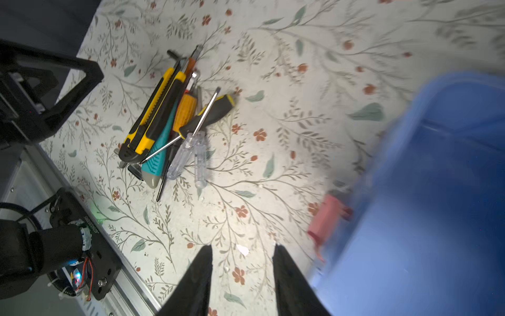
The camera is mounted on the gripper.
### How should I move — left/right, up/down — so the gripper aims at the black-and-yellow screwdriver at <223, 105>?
Left by 2.3cm, up by 3.6cm.

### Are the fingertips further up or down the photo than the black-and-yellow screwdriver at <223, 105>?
Down.

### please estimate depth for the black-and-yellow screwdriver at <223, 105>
23.3cm.

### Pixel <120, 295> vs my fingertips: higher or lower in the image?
Lower.

